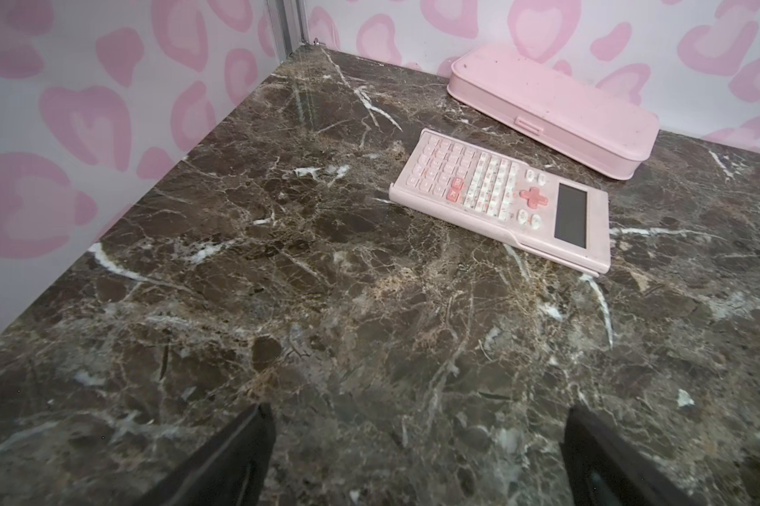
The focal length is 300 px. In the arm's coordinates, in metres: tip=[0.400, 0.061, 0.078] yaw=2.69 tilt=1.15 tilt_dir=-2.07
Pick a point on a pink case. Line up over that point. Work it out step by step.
Pink case: pixel (573, 117)
Spot straight below the gripper: (402, 450)
Offset right in the picture ≈ 0.150 m
Offset up in the picture ≈ 0.241 m
Picture right, in the arm's axes = (cos(yaw), sin(yaw)) = (cos(2.69), sin(2.69)) = (-0.900, 0.436)
Picture up, in the arm's axes = (-sin(yaw), cos(yaw)) = (-0.436, -0.900)
Move = offset right × picture right + offset up × picture up = 0.150 × (-0.900, 0.436) + 0.241 × (-0.436, -0.900) = (-0.240, -0.152) m
Target = tip + move = (0.400, 0.061) + (-0.240, -0.152) = (0.160, -0.091) m
Distance to move = √((-0.240)² + (-0.152)²) = 0.284 m
Lined up before the move (within 0.02 m)? 0.284 ≥ 0.02, so no
